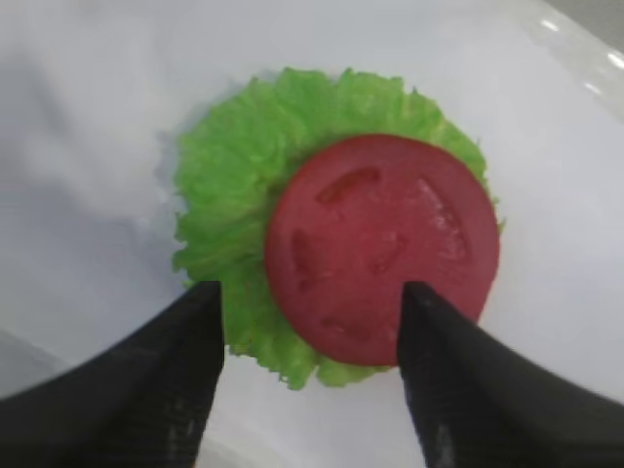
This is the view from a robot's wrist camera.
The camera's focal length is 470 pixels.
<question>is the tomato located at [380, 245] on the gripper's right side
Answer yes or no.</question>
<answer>Yes.</answer>
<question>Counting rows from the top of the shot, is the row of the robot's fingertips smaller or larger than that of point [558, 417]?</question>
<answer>Smaller.</answer>
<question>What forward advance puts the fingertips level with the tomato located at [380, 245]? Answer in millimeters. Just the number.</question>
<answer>42</answer>
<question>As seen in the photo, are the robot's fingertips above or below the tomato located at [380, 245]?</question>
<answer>Below.</answer>
